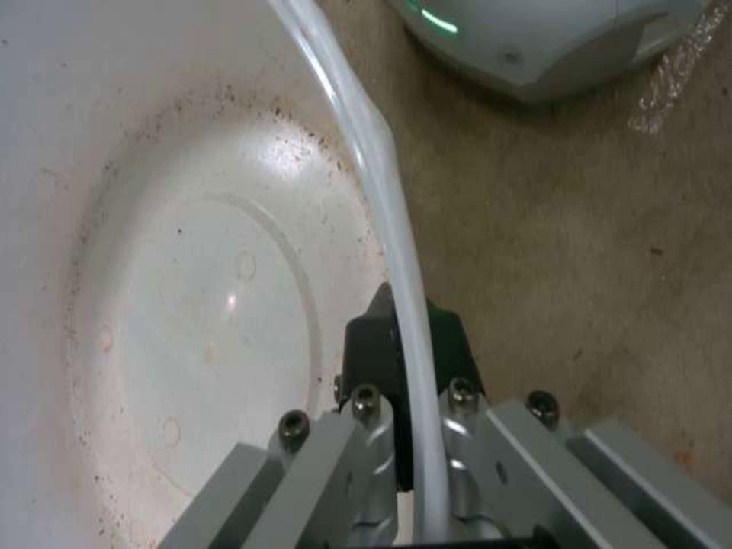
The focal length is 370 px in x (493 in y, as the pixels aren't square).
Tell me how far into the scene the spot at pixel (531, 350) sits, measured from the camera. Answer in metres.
About 0.665 m from the camera.

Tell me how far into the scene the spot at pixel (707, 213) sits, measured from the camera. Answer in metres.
About 0.567 m from the camera.

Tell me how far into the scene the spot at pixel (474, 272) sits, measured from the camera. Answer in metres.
About 0.702 m from the camera.

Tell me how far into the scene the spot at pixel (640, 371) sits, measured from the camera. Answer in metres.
About 0.605 m from the camera.

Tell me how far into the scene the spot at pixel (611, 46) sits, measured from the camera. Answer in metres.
About 0.480 m from the camera.

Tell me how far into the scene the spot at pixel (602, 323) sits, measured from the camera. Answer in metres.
About 0.625 m from the camera.

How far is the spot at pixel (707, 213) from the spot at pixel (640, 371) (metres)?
Somewhere around 0.207 m.

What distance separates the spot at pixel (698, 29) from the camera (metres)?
The depth is 0.559 m.

